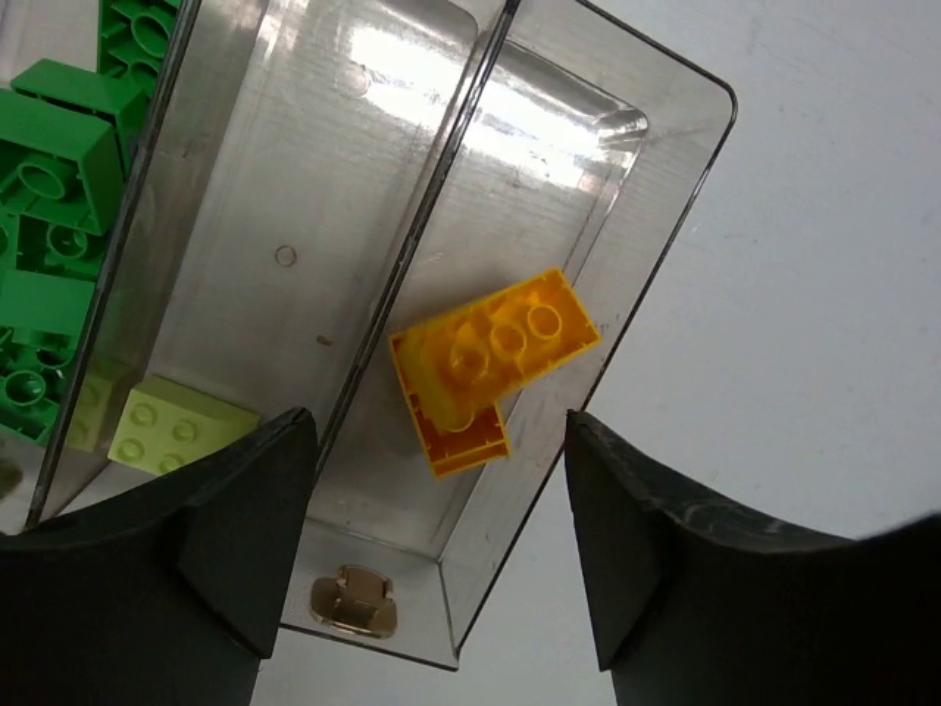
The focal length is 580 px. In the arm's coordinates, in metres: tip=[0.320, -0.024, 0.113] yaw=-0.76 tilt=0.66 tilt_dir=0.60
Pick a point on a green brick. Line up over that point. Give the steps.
Green brick: at (61, 162)
Where the gripper would land: (419, 363)
Offset right in the image ~ -0.108 m
Offset up in the image ~ 0.069 m
Image right, in the arm's axes = (cos(yaw), sin(yaw)) = (cos(-0.76), sin(-0.76)) = (0.725, -0.689)
Image up, in the arm's axes = (-sin(yaw), cos(yaw)) = (0.689, 0.725)
Move = offset right * image right + offset up * image up = -0.108 * (0.725, -0.689) + 0.069 * (0.689, 0.725) = (-0.031, 0.124) m
Goal = tip + move = (0.320, -0.024) + (-0.031, 0.124) = (0.289, 0.100) m
Length of the move = sqrt((-0.031)**2 + 0.124**2) = 0.128 m
Already lined up (within 0.02 m)? 0.128 >= 0.02, so no
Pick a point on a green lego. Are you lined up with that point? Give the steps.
Green lego: at (171, 425)
Where the gripper would land: (419, 363)
Offset right in the image ~ -0.097 m
Offset up in the image ~ -0.027 m
Image right, in the arm's axes = (cos(yaw), sin(yaw)) = (cos(-0.76), sin(-0.76)) = (0.725, -0.689)
Image up, in the arm's axes = (-sin(yaw), cos(yaw)) = (0.689, 0.725)
Move = offset right * image right + offset up * image up = -0.097 * (0.725, -0.689) + (-0.027) * (0.689, 0.725) = (-0.089, 0.047) m
Goal = tip + move = (0.320, -0.024) + (-0.089, 0.047) = (0.231, 0.023) m
Length of the move = sqrt((-0.089)**2 + 0.047**2) = 0.101 m
Lined up (within 0.02 m)? 0.101 >= 0.02, so no
